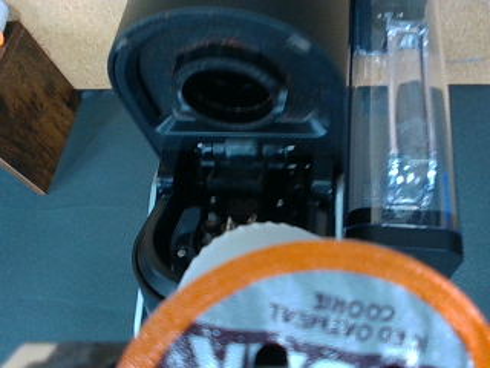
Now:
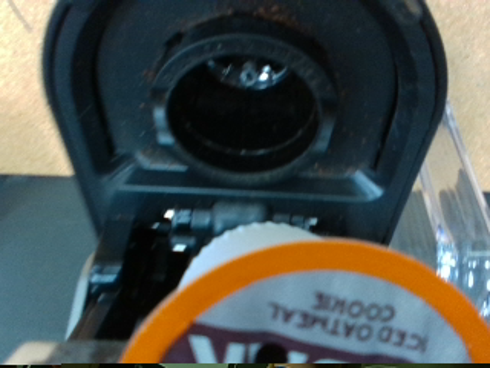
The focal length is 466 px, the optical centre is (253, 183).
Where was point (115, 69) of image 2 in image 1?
[151, 72]
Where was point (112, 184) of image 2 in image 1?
[162, 131]
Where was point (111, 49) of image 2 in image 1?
[146, 63]
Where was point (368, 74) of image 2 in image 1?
[299, 67]
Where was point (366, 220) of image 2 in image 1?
[323, 147]
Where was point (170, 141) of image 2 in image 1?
[189, 110]
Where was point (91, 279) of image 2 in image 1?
[157, 185]
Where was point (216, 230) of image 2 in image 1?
[227, 156]
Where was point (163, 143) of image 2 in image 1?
[185, 110]
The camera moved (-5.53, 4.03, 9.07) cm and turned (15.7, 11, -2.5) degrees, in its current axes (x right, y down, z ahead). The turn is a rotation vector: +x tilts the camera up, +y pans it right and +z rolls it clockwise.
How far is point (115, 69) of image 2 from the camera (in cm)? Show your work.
Match in image 1: (151, 72)
Lens distortion: small
With the camera's turn undone = (151, 72) rotated by (-15.7, -11, 2.5) degrees = (58, 193)
Disparity in y = 193 - 69 = 124 px
Pixels from centre = 193 - 183 = 10 px
Depth = (focal length × move down - pixels from centre × move ahead) / disparity = (466 × 4.03 - 10 × 9.07) / 124 = (1877.98 - 90.7) / 124 = 1787.28 / 124 = 14.4 cm
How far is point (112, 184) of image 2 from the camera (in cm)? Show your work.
Match in image 1: (162, 131)
Lens distortion: small
With the camera's turn undone = (162, 131) rotated by (-15.7, -11, 2.5) degrees = (63, 254)
Disparity in y = 254 - 184 = 70 px
Pixels from centre = 254 - 183 = 71 px
Depth = (focal length × move down - pixels from centre × move ahead) / disparity = (466 × 4.03 - 71 × 9.07) / 70 = (1877.98 - 643.97) / 70 = 1234.01 / 70 = 17.6 cm
